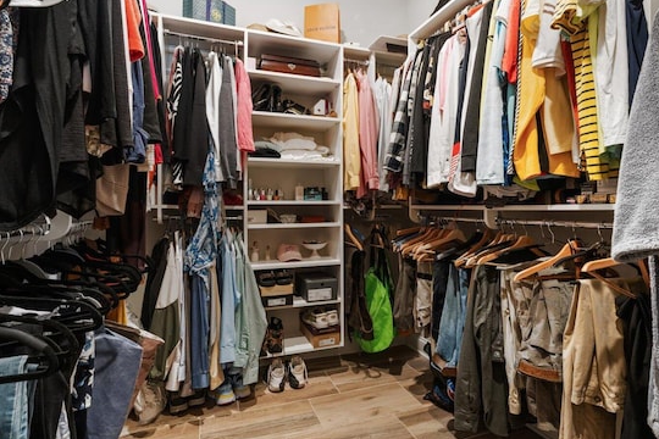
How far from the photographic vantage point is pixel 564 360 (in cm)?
107

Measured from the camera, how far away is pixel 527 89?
1211mm

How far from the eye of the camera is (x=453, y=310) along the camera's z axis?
5.41ft

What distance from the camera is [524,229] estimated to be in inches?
70.1

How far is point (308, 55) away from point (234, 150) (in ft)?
3.43

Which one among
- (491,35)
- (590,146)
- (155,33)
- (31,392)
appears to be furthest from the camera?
(155,33)

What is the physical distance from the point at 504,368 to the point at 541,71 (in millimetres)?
1159

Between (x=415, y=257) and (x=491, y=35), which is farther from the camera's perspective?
(x=415, y=257)

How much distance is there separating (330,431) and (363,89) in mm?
2033

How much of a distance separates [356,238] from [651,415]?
1.75 metres

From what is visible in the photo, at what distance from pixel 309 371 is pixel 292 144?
1.56 meters

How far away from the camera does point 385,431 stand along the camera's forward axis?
1692mm

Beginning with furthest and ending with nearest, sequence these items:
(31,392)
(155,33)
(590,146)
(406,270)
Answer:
1. (406,270)
2. (155,33)
3. (590,146)
4. (31,392)

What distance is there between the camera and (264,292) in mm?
2144

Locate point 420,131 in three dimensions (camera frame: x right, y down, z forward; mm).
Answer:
(476, -464, 1779)

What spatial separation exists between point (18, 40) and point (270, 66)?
5.40 ft

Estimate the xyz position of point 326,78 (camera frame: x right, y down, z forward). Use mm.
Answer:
(-22, -983, 2362)

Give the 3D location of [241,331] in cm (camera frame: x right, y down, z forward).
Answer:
(-51, 65, 198)

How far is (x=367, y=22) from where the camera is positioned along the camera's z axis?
2785 mm

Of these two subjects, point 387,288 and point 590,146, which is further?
point 387,288

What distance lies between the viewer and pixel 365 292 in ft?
7.58

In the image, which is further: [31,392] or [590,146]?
[590,146]

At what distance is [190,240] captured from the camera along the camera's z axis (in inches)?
75.6
